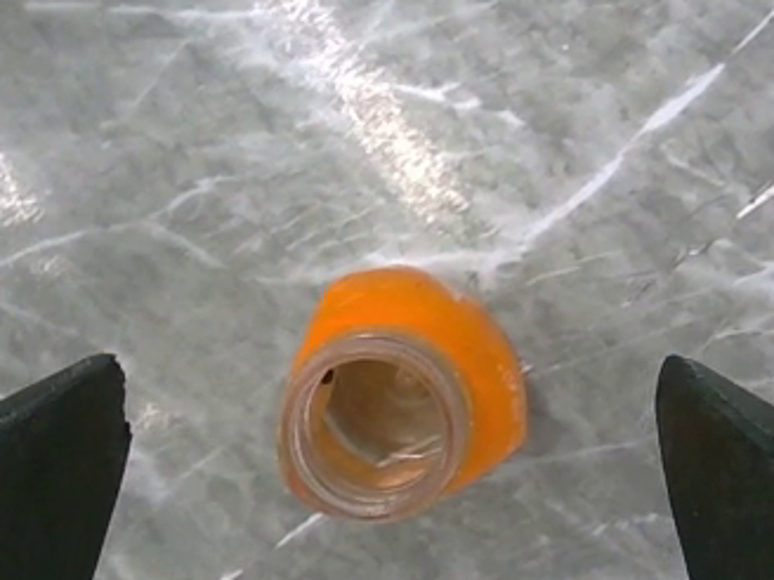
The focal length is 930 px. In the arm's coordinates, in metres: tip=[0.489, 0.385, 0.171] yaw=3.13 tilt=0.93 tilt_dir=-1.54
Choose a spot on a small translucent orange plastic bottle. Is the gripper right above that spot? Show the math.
Small translucent orange plastic bottle: at (374, 411)
Spot straight below the gripper: (408, 365)
Offset right in the picture ~ -0.020 m
Offset up in the picture ~ -0.020 m
Picture right, in the arm's axes = (cos(yaw), sin(yaw)) = (cos(3.13), sin(3.13)) = (-1.000, 0.012)
Picture up, in the arm's axes = (-sin(yaw), cos(yaw)) = (-0.012, -1.000)
Move = offset right * picture right + offset up * picture up = -0.020 * (-1.000, 0.012) + (-0.020) * (-0.012, -1.000) = (0.020, 0.020) m
New position = tip + move = (0.489, 0.385) + (0.020, 0.020) = (0.509, 0.405) m
Distance to move = sqrt(0.020**2 + 0.020**2) = 0.028 m
Lined up (within 0.02 m)? 0.028 >= 0.02, so no
